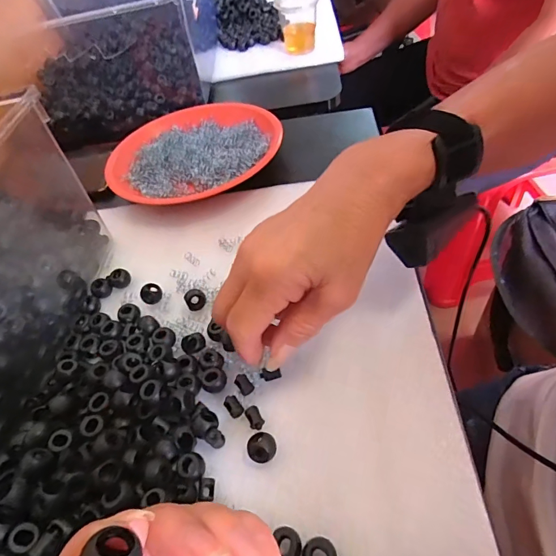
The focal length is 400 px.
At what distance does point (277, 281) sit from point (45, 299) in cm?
21.0

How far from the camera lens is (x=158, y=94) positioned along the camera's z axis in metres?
0.551

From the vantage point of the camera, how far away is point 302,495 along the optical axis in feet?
0.777

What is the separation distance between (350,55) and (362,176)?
3.135 feet

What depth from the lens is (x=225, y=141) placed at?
0.465m

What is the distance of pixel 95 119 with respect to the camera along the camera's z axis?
0.543 m

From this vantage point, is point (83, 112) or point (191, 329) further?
point (83, 112)

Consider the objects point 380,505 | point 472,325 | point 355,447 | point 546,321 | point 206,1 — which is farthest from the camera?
point 472,325

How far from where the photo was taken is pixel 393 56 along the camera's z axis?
109.6cm

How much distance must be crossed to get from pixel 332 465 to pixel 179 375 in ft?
0.385

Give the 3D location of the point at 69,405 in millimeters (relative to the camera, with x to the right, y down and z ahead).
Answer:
(-138, 84, 265)

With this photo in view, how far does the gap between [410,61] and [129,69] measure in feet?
2.391

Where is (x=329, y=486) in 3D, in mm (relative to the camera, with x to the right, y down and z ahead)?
(31, 125, 240)

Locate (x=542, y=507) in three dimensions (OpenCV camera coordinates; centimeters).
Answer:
(20.6, 17.8, 31.1)

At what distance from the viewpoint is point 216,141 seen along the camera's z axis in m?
0.467

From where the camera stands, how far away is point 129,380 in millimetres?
277

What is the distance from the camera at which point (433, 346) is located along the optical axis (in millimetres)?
282

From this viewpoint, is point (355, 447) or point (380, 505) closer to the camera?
point (380, 505)

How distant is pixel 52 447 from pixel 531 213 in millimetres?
758

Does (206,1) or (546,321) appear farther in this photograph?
(206,1)

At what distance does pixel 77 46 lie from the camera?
0.619 m

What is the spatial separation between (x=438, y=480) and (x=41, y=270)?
0.315m

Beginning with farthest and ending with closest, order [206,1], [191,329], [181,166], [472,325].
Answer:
[472,325], [206,1], [181,166], [191,329]
